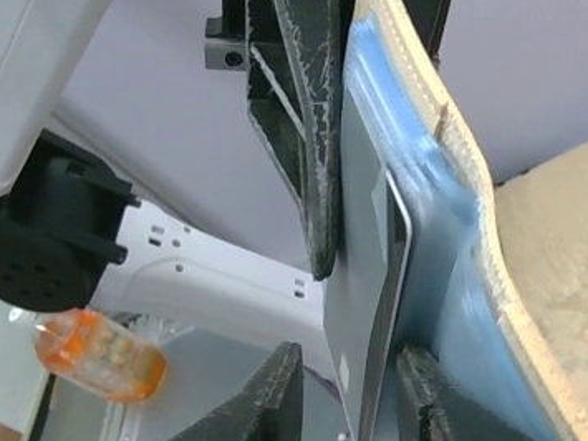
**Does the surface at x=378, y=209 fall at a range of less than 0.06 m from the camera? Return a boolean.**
False

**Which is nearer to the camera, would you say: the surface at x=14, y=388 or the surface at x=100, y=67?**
The surface at x=100, y=67

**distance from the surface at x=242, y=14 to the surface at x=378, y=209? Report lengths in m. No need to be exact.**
0.11 m

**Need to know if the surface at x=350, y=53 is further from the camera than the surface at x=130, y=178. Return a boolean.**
False

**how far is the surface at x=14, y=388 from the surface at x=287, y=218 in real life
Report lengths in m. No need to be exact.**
2.41 m

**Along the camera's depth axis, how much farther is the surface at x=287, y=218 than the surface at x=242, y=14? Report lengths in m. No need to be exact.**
0.59 m

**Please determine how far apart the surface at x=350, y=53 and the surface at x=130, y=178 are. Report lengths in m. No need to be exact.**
0.66 m

